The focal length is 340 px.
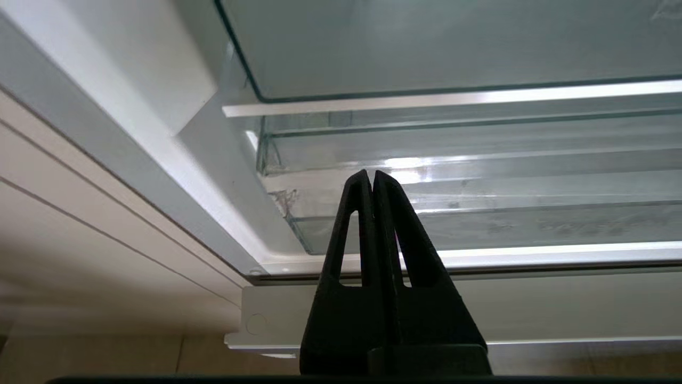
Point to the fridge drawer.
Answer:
(533, 224)

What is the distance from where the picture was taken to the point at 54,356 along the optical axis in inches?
39.83

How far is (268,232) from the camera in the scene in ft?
0.912

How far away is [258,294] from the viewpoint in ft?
1.114

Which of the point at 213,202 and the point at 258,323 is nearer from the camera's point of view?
the point at 213,202

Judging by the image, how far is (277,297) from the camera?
1.103 ft

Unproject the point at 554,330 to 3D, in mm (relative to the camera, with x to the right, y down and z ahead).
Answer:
(188, 121, 299)

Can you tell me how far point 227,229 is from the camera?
0.269 metres

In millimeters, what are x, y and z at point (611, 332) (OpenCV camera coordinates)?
(235, 120, 295)

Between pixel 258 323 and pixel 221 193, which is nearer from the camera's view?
pixel 221 193

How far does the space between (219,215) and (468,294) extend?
227 mm

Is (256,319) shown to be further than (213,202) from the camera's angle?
Yes

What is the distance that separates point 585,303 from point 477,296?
0.097 m

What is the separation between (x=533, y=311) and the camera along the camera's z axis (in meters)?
0.307

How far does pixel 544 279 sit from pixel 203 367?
95.8 cm

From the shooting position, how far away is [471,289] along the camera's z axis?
311mm

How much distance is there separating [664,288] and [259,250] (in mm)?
364

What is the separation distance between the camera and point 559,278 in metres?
0.316
